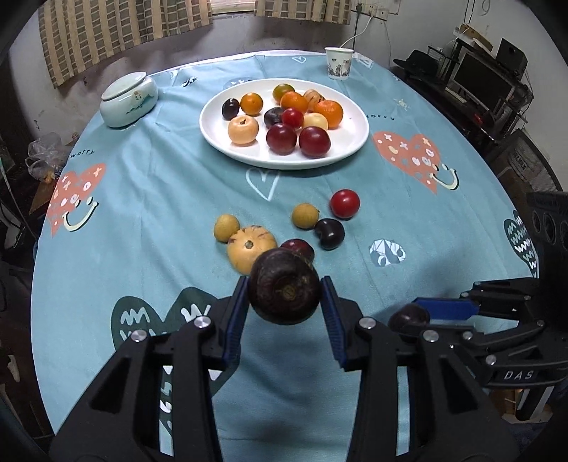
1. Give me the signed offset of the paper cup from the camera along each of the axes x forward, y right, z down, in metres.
(0.387, 0.127, -0.393)
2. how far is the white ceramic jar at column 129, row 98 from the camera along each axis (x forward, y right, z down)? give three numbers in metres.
(0.278, -0.289, -0.236)
